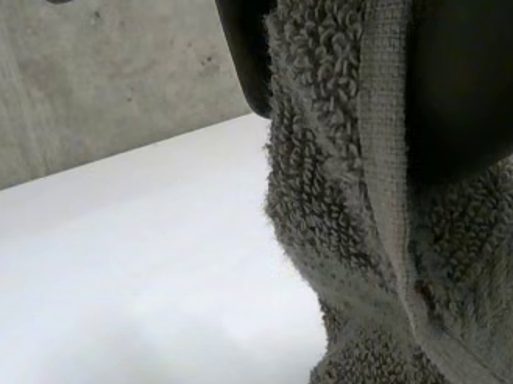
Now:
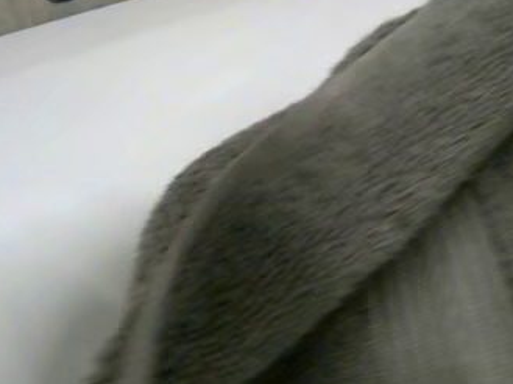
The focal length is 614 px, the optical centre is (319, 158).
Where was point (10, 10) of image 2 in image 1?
[23, 161]
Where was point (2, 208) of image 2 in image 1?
out of view
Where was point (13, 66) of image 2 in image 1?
out of view
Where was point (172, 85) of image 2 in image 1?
[115, 280]
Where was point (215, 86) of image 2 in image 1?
[153, 289]
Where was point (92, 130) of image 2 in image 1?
[10, 342]
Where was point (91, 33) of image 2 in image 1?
[87, 191]
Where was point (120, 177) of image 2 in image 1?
out of view
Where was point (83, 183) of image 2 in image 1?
out of view
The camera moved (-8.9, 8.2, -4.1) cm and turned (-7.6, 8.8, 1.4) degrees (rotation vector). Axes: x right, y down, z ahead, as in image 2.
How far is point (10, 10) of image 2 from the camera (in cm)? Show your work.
Match in image 1: (23, 161)
Lens distortion: small
Corrected for the turn = (23, 161) rotated by (7.6, -8.8, -1.4) degrees = (-108, 85)
Parallax in x = -108 - 10 = -118 px
Pixels from centre = -108 - 319 = -427 px
Depth = (focal length * move right - pixels from centre * move ahead) / parallax = (614 * (-8.9) - (-427) * (-4.1)) / (-118) = (-5464.6 - 1750.7) / (-118) = -7215.3 / (-118) = 61.1 cm
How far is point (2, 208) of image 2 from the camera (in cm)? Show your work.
Match in image 1: out of view, so can't triangulate
Depth by eye: about 29.7 cm
